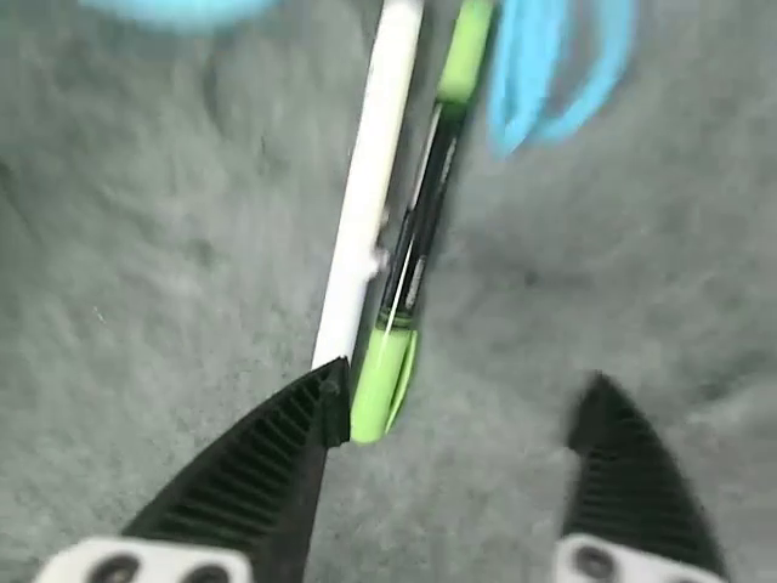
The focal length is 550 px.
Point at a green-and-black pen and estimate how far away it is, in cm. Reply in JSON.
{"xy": [415, 273], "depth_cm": 17.7}
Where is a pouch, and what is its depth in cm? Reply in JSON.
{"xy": [553, 61], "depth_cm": 16.8}
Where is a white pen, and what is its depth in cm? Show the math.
Position in the image: (368, 205)
Opposite edges: (348, 180), (387, 188)
Span in the image = √((387 − 348)² + (188 − 180)²) = 40 px
Real span ≈ 1.2 cm
Depth = focal length × real span ÷ span in the image = 550 × 1.2 ÷ 40 = 16.5 cm
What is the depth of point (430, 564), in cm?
20.4
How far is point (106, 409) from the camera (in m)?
0.19
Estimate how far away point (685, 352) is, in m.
0.19
